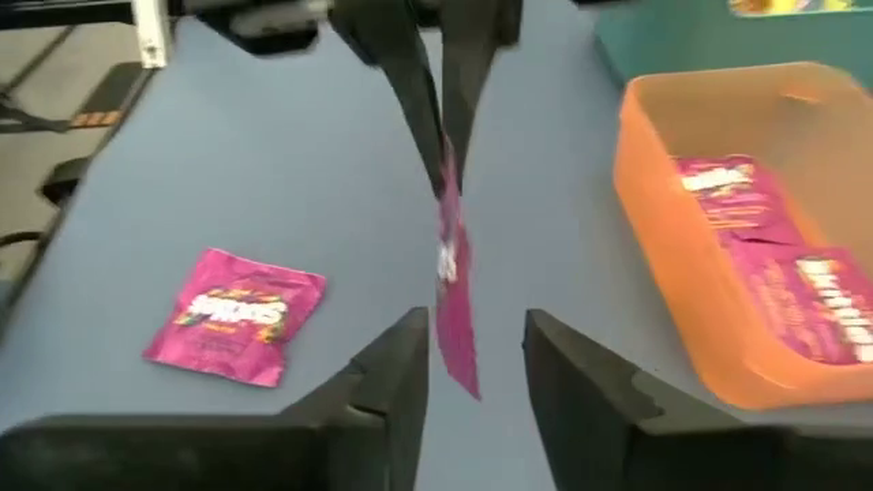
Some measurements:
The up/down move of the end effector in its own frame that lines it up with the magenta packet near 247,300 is 5.9 centimeters down.
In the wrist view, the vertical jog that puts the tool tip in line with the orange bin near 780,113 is 3.7 centimeters up.
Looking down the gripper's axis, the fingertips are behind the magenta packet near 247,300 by 12.5 centimeters.
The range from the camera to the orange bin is 27.7 centimeters.
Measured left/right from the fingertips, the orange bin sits 20.3 centimeters right.
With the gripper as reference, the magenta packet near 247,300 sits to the left.
